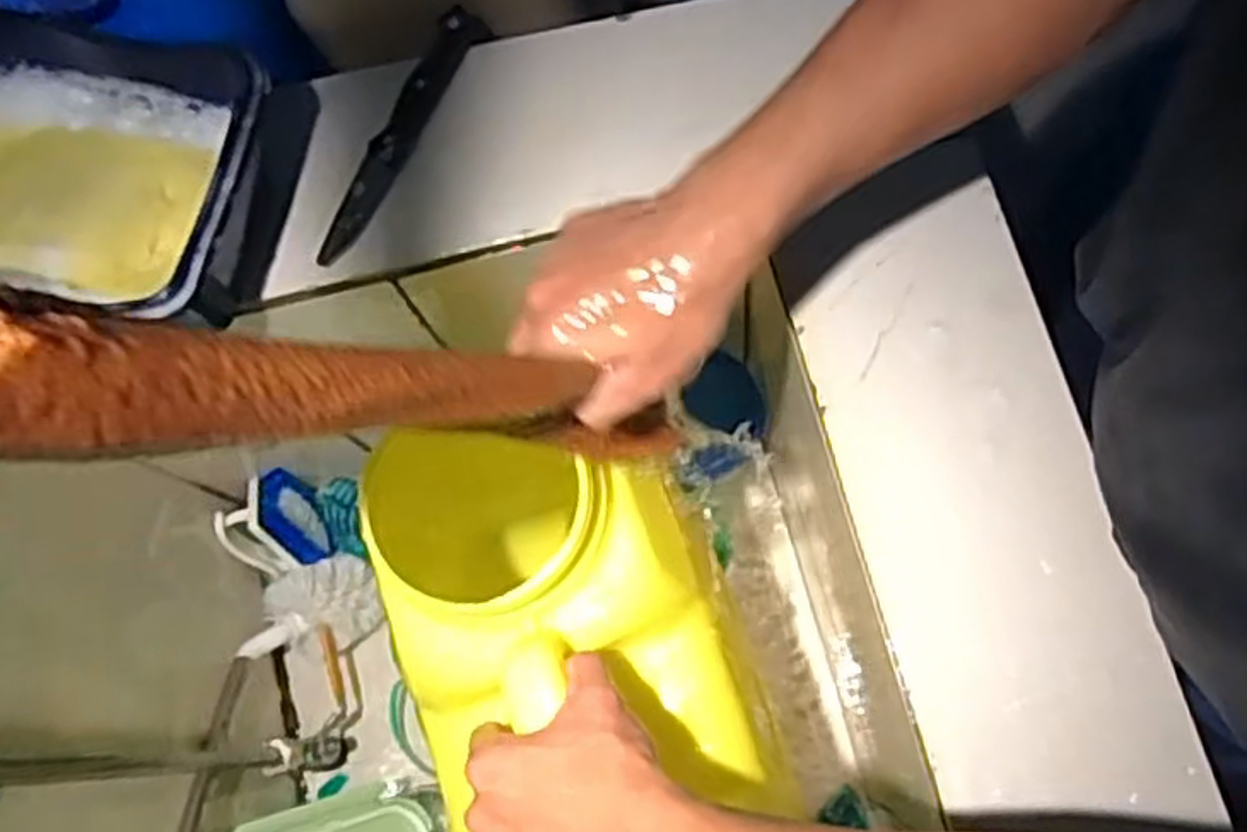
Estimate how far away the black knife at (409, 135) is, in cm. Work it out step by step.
Opposite edges: (475, 15), (317, 264)
Physical span parallel to the image plane ≈ 17.5 cm
Apparent span = sqrt((475 - 317)^2 + (264 - 15)^2) = 295 px
Focal length ≈ 1000 px
Distance = focal length * physical span / apparent span = 1000 * 17.5 / 295 = 59.3 cm
